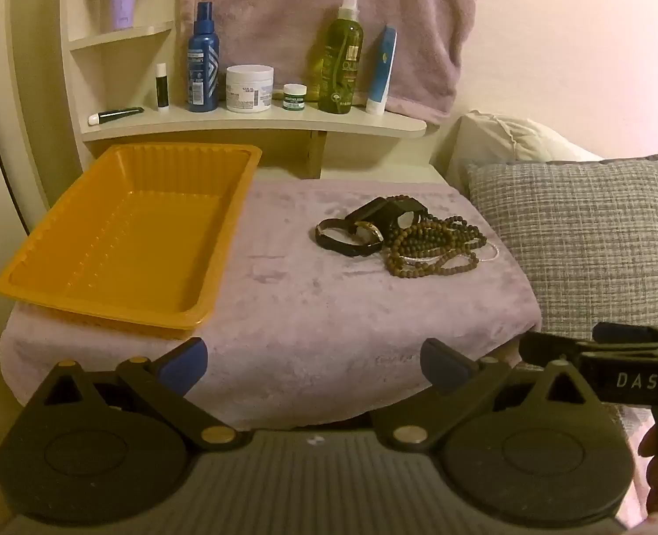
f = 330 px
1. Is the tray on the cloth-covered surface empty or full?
The tray is empty.
2. What's the camera's distance to the black watch seen at (x=354, y=237)? I need it in inches.
14.7 in
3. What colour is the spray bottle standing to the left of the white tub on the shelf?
Dark blue
4. is the curved shelf seen at (x=367, y=125) more distant from the lens than the orange tray seen at (x=60, y=272)
yep
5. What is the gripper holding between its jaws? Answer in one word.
Nothing
